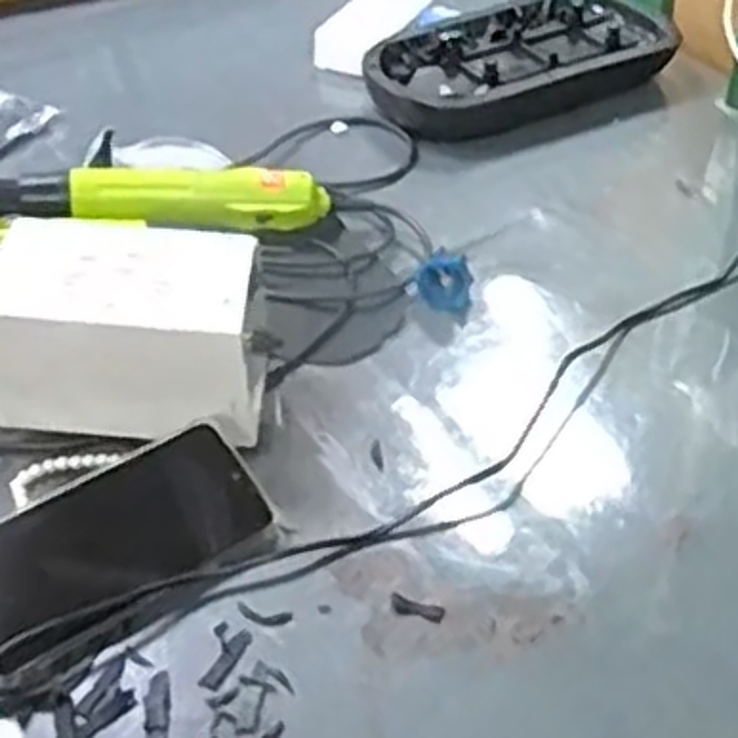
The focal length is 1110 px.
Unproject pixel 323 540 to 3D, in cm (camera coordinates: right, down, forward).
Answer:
(-2.5, 9.8, 63.1)

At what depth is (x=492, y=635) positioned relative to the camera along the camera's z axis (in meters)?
0.573

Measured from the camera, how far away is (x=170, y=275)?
2.154ft

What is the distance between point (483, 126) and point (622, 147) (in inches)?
5.27

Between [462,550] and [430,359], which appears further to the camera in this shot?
[430,359]

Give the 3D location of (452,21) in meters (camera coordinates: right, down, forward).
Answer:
(0.079, -0.317, 1.031)

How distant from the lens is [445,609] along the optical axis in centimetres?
58.6

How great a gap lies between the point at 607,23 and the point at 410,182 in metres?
0.286

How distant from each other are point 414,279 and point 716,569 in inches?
12.40

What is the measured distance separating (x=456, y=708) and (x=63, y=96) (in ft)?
2.817

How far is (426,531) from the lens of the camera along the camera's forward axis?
2.060 feet

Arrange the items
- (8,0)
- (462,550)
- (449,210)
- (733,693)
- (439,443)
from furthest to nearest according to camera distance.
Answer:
(8,0), (449,210), (439,443), (462,550), (733,693)

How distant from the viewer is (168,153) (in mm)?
931

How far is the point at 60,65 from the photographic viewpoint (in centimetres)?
118.2

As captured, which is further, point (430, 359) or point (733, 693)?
point (430, 359)

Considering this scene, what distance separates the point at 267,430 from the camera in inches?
27.68

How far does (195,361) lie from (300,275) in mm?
171

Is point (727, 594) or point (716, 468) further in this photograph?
point (716, 468)

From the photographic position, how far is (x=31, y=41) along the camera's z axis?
1.167 metres

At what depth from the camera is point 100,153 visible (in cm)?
89.6

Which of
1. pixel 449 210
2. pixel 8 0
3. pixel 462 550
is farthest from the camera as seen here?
pixel 8 0

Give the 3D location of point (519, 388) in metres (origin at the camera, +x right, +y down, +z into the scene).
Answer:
(0.100, 0.013, 0.728)

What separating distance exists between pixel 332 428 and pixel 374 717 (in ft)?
0.691
